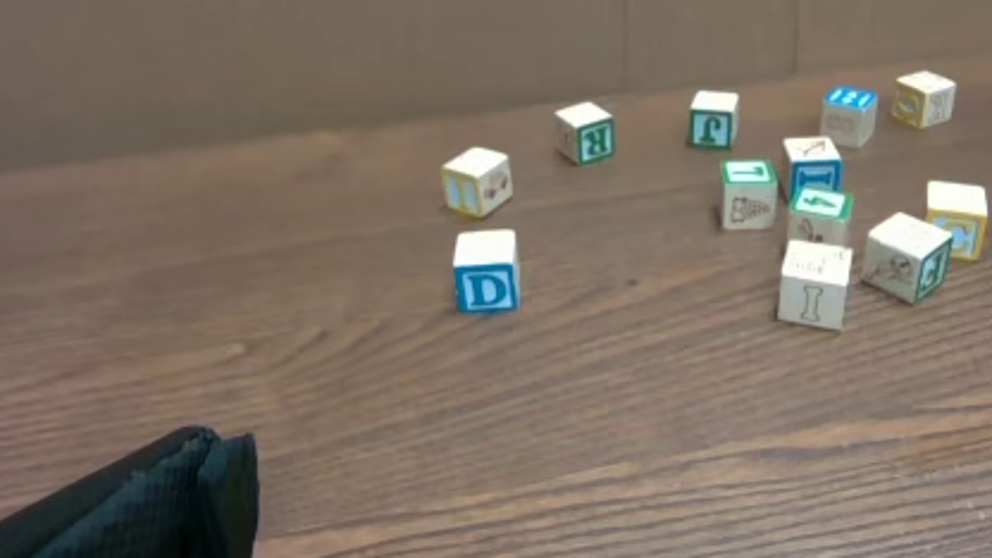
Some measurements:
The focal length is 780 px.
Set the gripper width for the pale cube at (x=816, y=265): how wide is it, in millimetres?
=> Approximately 30 millimeters.
